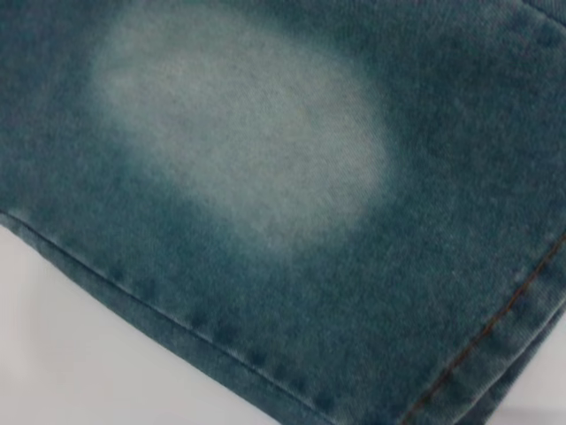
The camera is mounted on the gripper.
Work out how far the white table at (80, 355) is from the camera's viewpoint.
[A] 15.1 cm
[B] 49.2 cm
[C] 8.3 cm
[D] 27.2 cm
[D]
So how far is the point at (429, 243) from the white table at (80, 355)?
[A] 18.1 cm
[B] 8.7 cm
[A]
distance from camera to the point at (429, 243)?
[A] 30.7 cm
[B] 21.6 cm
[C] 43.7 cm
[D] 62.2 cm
[B]
